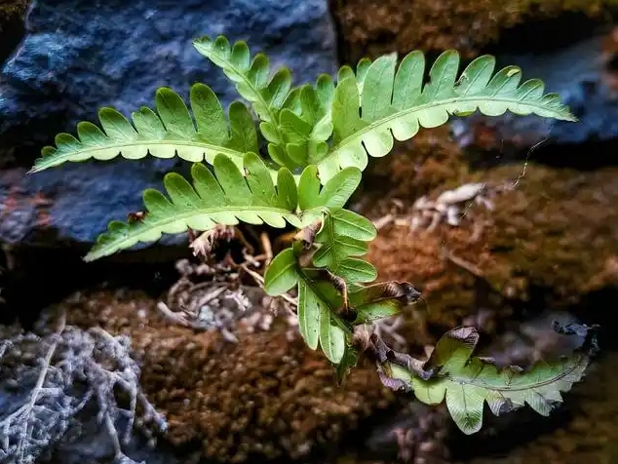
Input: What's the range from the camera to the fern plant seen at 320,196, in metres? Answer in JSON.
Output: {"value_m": 0.318}
